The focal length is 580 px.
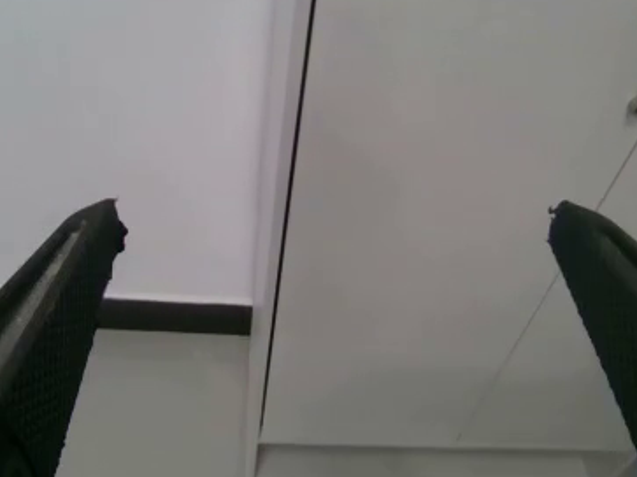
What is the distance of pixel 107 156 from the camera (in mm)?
599

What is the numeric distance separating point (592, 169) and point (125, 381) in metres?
0.594

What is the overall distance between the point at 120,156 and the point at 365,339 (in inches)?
12.90

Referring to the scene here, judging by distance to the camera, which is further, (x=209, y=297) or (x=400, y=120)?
(x=209, y=297)

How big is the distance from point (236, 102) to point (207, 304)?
0.967 feet

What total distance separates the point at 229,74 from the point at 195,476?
45.5 centimetres

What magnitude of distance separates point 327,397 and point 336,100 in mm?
307

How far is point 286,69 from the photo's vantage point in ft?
1.009

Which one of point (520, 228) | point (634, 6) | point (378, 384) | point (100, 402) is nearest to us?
point (634, 6)

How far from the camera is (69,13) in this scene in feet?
1.660

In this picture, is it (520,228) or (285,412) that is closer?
(520,228)

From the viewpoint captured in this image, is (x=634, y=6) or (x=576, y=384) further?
(x=576, y=384)

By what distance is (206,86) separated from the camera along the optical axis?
55.7 cm

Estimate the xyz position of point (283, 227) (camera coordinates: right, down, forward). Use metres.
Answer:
(-0.024, -0.008, 0.378)

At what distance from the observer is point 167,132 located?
1.921ft

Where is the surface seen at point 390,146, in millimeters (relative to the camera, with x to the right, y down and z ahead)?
(42, -55, 346)

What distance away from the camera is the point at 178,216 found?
0.657 m

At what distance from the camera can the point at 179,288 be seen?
0.735 metres

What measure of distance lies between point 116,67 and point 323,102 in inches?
12.10

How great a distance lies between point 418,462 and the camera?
708 millimetres

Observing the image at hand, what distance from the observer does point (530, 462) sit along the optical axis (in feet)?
2.431

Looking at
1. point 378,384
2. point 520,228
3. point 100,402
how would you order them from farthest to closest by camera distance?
point 100,402 → point 378,384 → point 520,228

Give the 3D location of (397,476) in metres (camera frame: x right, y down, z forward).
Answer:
(0.094, 0.288, 0.697)
